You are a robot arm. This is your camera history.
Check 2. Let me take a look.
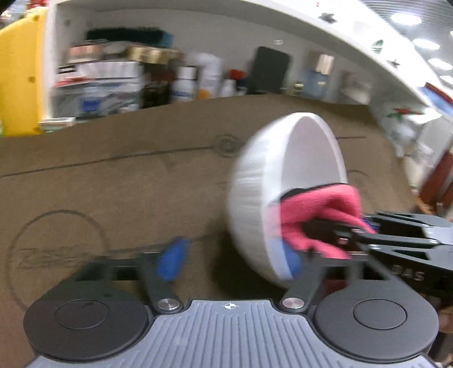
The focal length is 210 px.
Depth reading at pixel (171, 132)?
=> 10.3 in.
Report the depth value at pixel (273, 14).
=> 9.4 in.
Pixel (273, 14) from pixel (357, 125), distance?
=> 11.5 in.
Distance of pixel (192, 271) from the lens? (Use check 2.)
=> 6.1 in.
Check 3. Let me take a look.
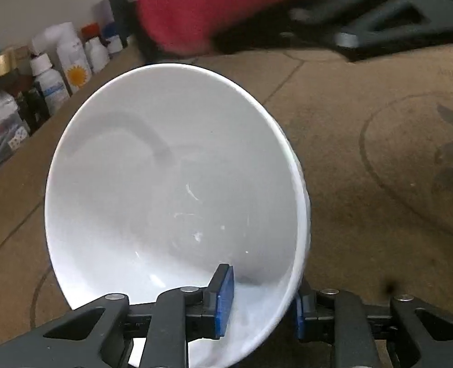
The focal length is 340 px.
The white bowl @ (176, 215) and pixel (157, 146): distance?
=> 1.3 in.
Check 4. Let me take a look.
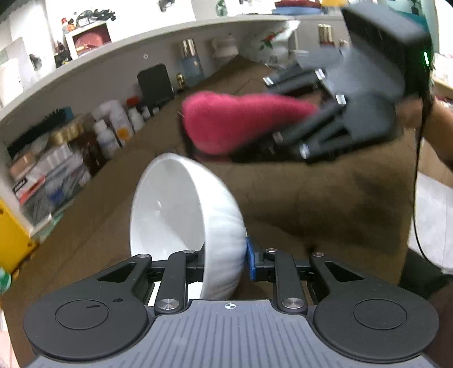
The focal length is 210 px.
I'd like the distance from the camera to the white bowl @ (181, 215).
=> 6.5 in.
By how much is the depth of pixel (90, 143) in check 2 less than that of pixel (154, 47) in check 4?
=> 8.9 in.
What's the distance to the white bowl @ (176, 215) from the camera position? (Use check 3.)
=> 6.3 in.
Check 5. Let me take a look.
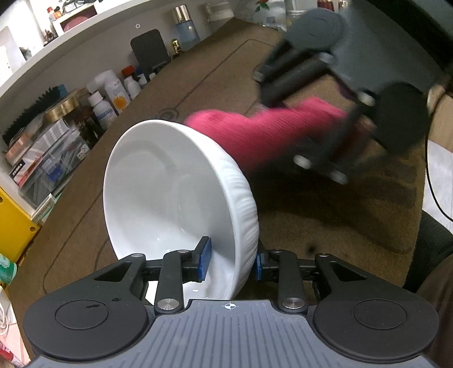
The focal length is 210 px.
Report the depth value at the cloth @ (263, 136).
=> 5.2 in.
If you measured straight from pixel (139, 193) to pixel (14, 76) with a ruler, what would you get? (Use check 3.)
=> 14.7 in.
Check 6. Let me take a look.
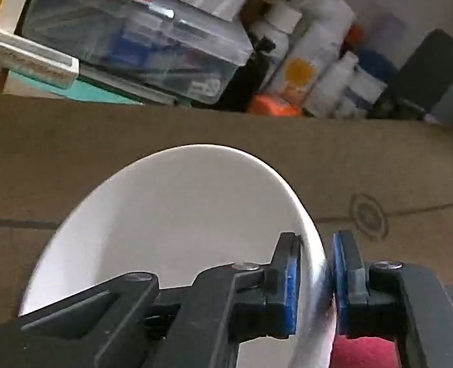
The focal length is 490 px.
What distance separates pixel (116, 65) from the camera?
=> 12.9 in.
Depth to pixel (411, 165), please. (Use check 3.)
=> 8.5 in.
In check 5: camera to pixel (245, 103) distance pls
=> 12.4 in.
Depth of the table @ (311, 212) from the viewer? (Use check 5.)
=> 6.8 in.
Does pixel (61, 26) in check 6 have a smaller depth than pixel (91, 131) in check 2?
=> No.
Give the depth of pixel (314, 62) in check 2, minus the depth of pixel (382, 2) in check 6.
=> -4.8 in.
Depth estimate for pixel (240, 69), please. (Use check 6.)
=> 15.0 in.
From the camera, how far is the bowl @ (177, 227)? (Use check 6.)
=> 7.2 in.
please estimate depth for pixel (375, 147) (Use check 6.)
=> 16.9 in.
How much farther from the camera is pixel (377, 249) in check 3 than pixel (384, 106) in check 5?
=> 2.8 in.
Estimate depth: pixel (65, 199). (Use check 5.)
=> 10.3 in.
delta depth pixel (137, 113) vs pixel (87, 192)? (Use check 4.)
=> 5.2 in.
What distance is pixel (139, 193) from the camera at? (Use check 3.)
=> 6.3 in.
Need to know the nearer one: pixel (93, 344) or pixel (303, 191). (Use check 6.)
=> Pixel (93, 344).
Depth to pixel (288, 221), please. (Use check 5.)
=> 6.8 in.
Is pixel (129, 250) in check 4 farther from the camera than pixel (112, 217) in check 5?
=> Yes.
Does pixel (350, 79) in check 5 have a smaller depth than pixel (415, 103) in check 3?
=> Yes.
